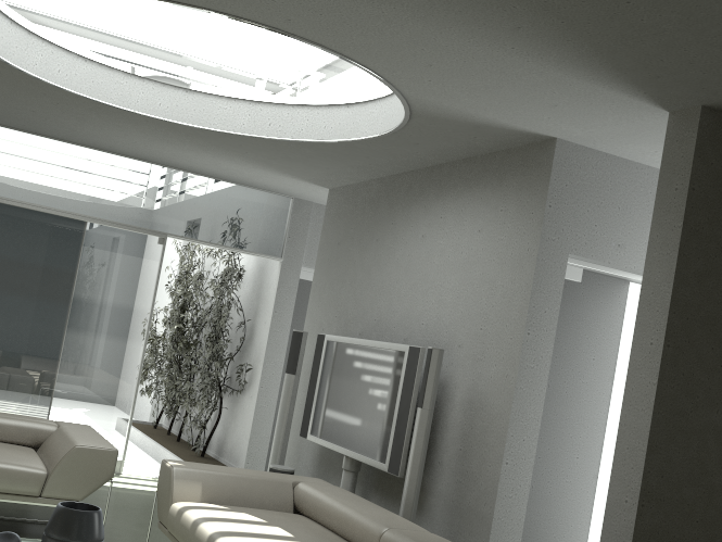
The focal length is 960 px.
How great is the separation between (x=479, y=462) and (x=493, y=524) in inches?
14.3

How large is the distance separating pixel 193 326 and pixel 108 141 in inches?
121

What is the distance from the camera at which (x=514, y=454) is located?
5.16 metres

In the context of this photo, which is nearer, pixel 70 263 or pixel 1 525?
pixel 1 525

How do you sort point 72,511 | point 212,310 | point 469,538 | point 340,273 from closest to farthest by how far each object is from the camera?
point 72,511 → point 469,538 → point 340,273 → point 212,310

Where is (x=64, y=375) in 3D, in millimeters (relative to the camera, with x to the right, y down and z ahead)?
(-2490, 875, 7965)

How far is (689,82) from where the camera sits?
408 centimetres

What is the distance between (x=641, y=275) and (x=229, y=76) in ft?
9.30

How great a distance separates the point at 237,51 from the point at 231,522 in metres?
2.70

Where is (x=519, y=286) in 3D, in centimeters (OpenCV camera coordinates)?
(87, 8, 532)

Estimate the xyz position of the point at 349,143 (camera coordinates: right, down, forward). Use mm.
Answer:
(-80, -828, 6308)

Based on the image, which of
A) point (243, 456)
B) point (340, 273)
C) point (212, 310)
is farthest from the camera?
point (212, 310)

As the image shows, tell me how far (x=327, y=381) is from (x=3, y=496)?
95.0 inches

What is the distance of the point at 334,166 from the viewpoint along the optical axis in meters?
7.14

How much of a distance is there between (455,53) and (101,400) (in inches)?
201

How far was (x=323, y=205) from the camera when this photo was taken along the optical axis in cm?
904

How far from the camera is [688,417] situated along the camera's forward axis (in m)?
4.30

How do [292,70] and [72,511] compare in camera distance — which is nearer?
[72,511]

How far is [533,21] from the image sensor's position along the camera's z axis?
370cm

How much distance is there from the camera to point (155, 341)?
10254 mm

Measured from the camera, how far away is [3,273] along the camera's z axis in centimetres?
777

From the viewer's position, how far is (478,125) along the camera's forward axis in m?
5.31
